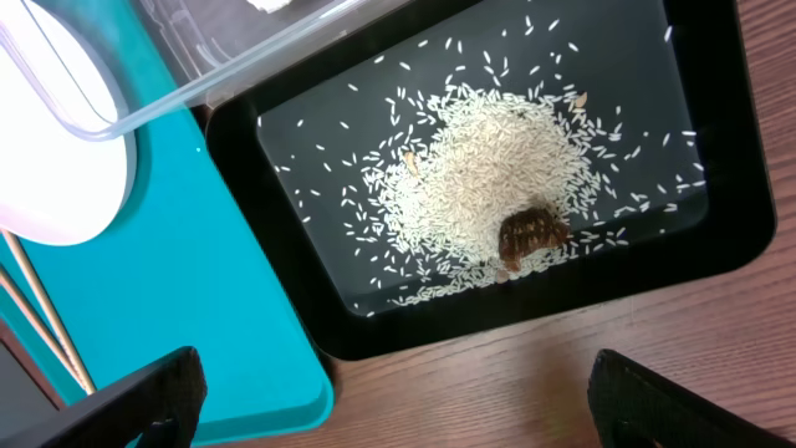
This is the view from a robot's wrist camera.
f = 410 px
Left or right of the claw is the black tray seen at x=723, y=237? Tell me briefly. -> Right, I think.
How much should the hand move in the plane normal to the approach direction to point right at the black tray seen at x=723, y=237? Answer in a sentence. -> You'd move 18.0 centimeters to the right and 2.8 centimeters down.
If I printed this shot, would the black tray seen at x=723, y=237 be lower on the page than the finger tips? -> No.
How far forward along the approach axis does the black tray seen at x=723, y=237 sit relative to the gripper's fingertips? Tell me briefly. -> Looks like 12.7 centimeters.
